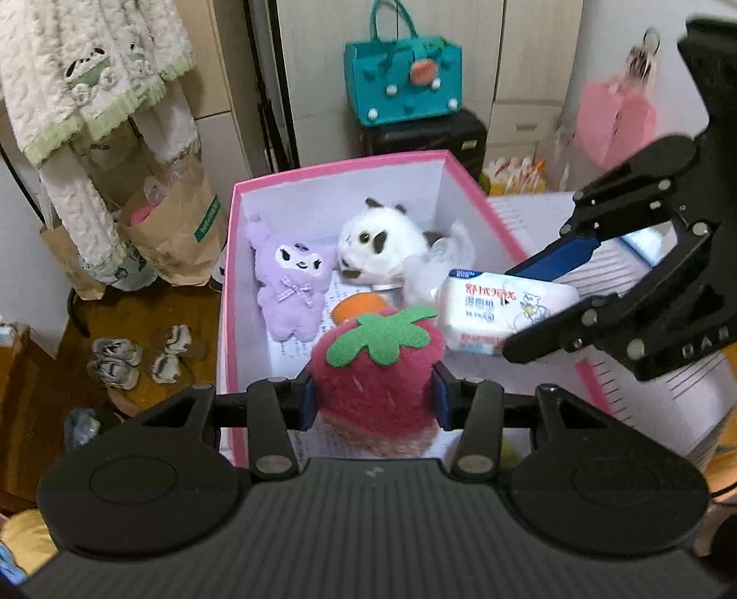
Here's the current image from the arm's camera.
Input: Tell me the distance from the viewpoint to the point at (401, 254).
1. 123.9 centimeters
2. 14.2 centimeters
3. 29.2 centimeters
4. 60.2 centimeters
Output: 3.
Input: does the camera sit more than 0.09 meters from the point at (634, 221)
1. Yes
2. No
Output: 1.
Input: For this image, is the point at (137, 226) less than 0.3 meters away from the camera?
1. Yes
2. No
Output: 2.
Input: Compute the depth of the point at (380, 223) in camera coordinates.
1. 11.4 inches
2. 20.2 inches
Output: 1.
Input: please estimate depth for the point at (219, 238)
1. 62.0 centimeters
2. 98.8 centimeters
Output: 2.
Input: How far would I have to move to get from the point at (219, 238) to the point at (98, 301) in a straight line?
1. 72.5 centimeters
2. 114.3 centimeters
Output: 1.
